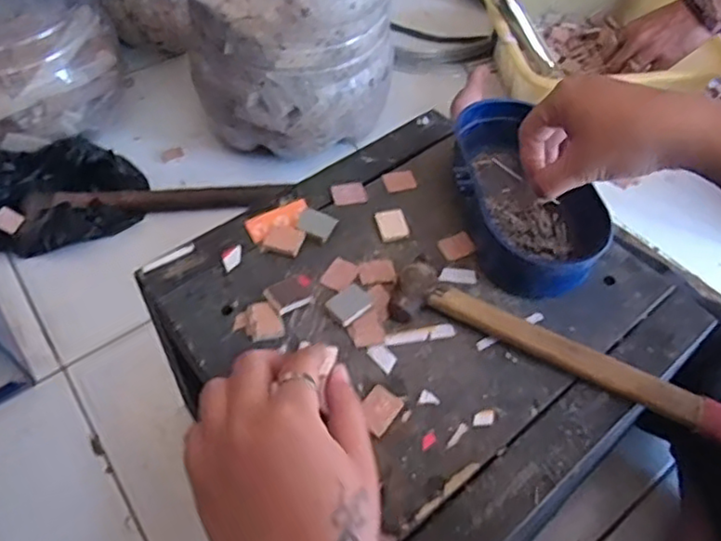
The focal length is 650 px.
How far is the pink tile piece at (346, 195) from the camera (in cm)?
48.7
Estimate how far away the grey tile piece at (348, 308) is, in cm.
41.3
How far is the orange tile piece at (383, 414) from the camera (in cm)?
36.9
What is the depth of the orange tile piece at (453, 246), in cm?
45.4
